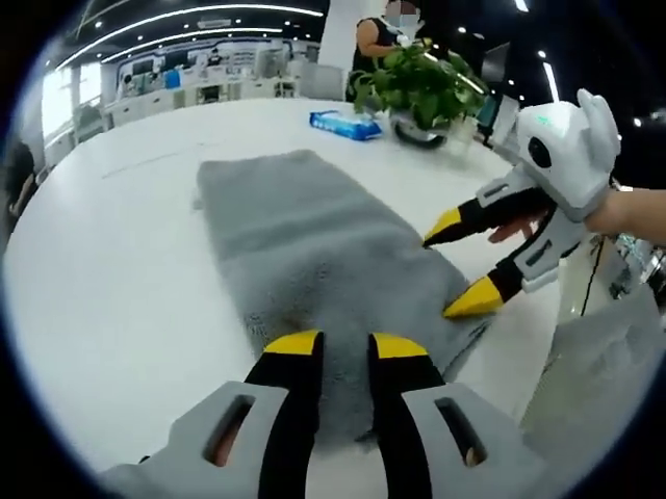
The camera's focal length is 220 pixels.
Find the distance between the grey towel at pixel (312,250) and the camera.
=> 6.3in.
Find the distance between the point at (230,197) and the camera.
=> 8.2in.
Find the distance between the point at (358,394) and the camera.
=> 3.8in.
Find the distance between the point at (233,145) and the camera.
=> 13.7in.
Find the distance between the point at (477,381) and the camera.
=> 4.9in.
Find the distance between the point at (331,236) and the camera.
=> 7.1in.
